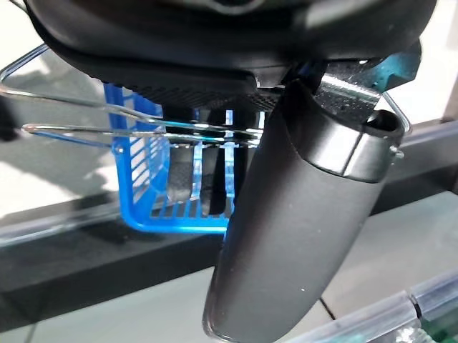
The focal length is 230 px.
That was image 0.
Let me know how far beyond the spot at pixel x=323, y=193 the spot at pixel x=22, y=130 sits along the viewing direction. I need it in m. Roughly 0.509 m.
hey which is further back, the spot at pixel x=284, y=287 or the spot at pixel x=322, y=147 The spot at pixel x=284, y=287 lies farther out.
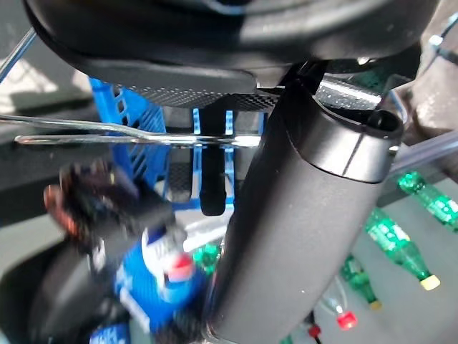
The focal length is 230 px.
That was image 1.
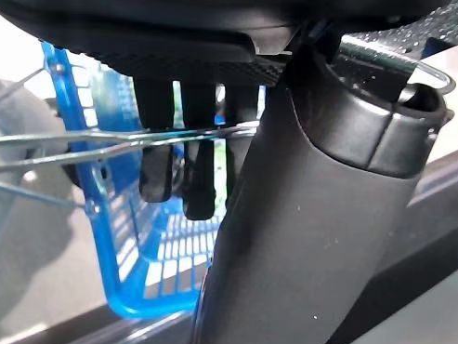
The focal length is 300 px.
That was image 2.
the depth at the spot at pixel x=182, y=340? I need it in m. Roughly 0.558 m.
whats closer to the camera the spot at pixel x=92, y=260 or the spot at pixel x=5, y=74 Should be the spot at pixel x=5, y=74.
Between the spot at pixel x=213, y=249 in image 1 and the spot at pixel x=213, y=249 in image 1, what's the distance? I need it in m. Looks like 0.002 m.
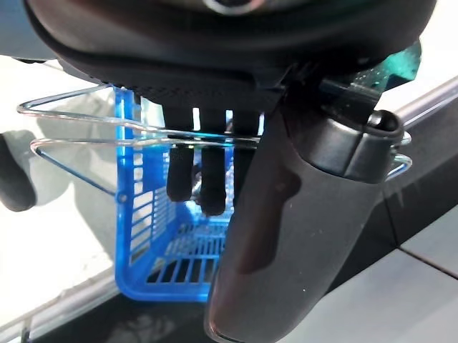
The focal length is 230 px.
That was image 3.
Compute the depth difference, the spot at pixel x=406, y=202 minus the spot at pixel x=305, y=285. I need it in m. 0.516 m more distance.
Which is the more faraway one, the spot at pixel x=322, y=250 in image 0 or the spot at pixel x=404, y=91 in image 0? The spot at pixel x=404, y=91 in image 0 is further.
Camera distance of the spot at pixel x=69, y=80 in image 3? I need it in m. Roughly 0.517 m from the viewpoint.
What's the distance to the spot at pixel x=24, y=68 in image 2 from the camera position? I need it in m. It's about 0.515 m away.
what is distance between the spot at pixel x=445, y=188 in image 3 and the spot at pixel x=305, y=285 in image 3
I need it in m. Estimated: 0.758 m.
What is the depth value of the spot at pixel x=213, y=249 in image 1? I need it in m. Approximately 0.465 m.
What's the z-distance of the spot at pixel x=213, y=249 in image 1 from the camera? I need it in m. It's about 0.467 m away.
